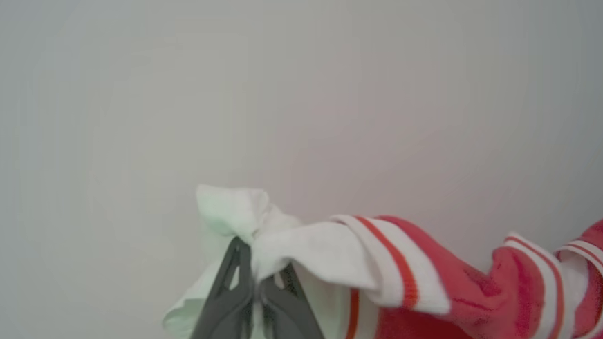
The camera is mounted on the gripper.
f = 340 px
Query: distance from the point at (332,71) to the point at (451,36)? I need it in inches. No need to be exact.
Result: 3 inches
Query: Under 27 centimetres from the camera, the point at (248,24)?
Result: yes
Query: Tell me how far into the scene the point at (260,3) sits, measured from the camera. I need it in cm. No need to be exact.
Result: 20 centimetres
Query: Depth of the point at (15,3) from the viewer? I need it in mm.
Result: 161 millimetres
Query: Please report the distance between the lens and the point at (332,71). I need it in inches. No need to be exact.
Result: 9 inches
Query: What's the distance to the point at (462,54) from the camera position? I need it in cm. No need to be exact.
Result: 24 centimetres
